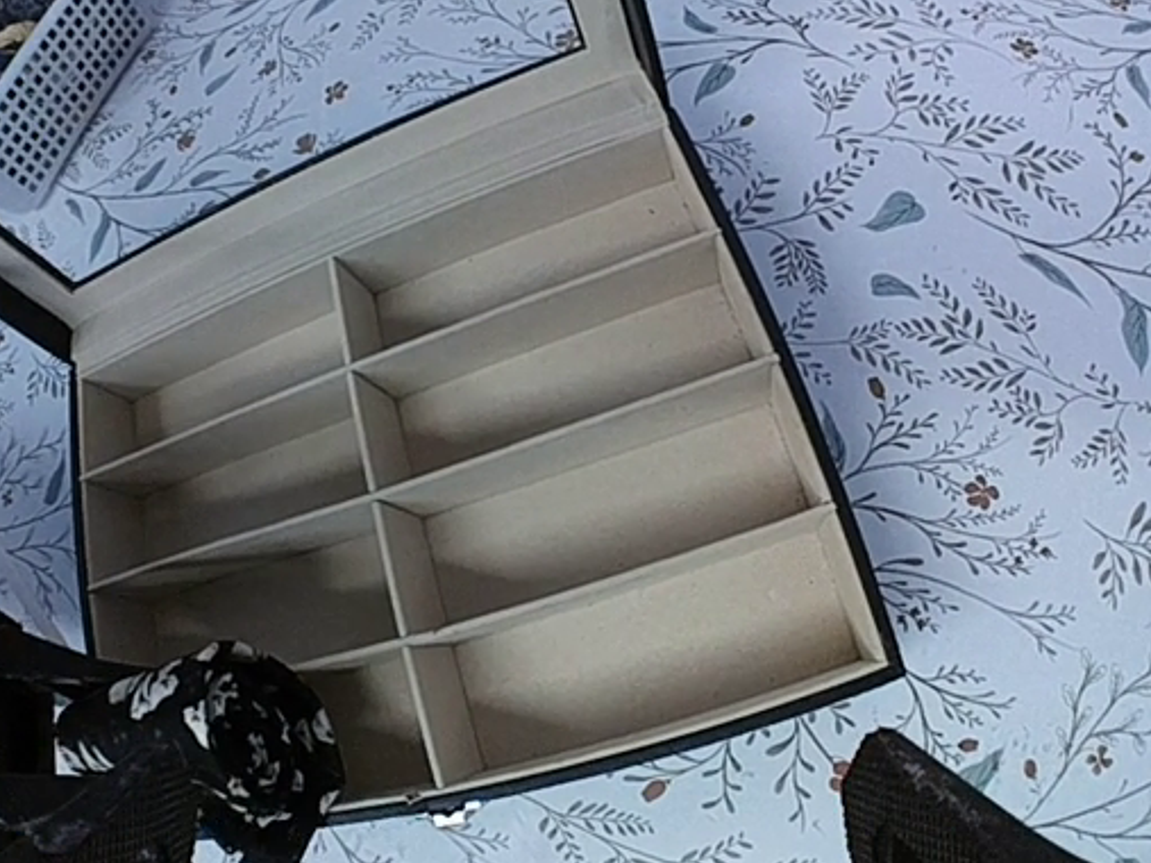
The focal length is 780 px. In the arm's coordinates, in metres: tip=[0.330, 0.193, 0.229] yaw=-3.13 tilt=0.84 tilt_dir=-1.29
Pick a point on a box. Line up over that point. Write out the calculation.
Box: pixel (448, 428)
Where the gripper would land: (675, 703)
Gap right in the image: about -0.094 m
Gap up in the image: about 0.125 m
Image right, in the arm's axes = (cos(yaw), sin(yaw)) = (cos(-3.13), sin(-3.13)) = (-1.000, -0.012)
Image up, in the arm's axes = (-sin(yaw), cos(yaw)) = (0.012, -1.000)
Move = gap right * image right + gap up * image up = -0.094 * (-1.000, -0.012) + 0.125 * (0.012, -1.000) = (0.096, -0.124) m
Goal = tip + move = (0.330, 0.193) + (0.096, -0.124) = (0.426, 0.069) m
Length of the move = sqrt(0.096^2 + (-0.124)^2) = 0.157 m
Lined up already (within 0.02 m)? 0.157 >= 0.02, so no
